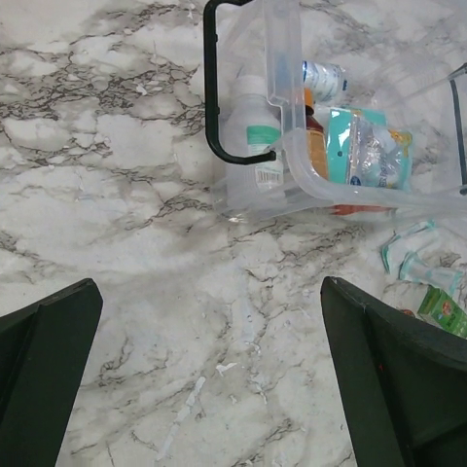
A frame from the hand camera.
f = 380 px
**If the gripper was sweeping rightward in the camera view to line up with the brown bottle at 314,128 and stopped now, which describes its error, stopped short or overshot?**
Stopped short.

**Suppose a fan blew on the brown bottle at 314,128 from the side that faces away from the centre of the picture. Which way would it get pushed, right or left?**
Left.

